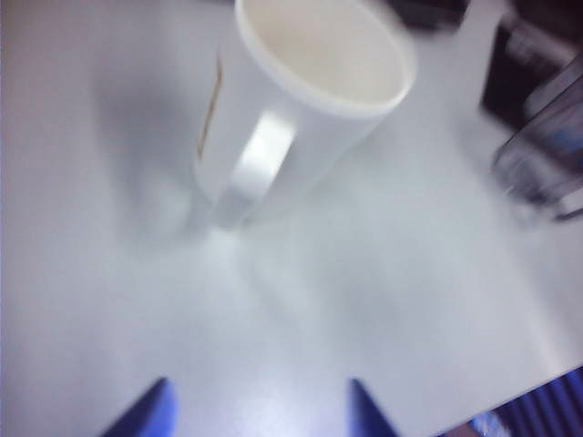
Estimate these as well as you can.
Distance of pixel (340, 312) from the lens in cm? No need to be exact. Just the number. 26
How far apart, point to point, are pixel (107, 185) and pixel (340, 312) in cm? No need to be exact. Just the number. 16
whats closer to the camera pixel (430, 95) or pixel (127, 48) pixel (127, 48)
How far back from pixel (301, 320) is pixel (559, 180) along the optical axis in cm? No need to be exact. Just the number. 11
What is the distance between the camera and pixel (107, 185) in cm? No need to be exact. Just the number. 23
